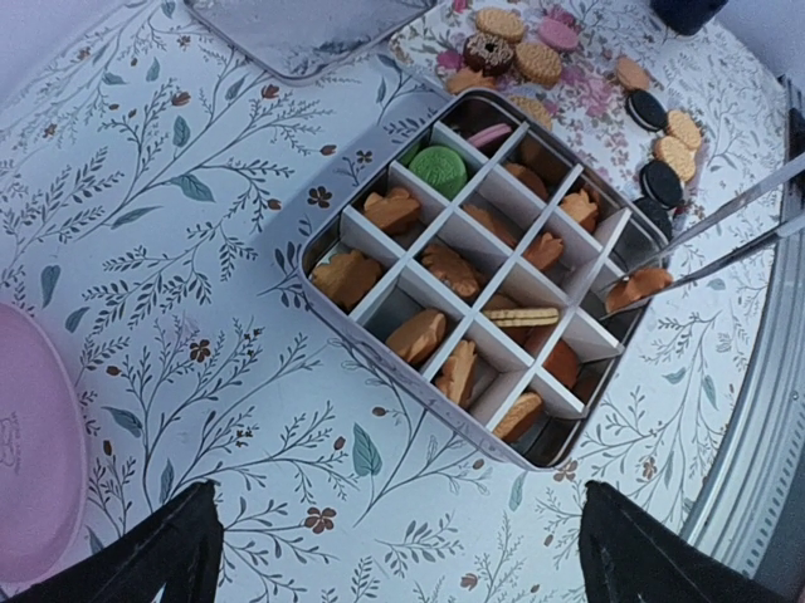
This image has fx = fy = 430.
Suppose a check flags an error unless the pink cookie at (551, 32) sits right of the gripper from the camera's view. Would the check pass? yes
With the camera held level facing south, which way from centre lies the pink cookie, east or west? west
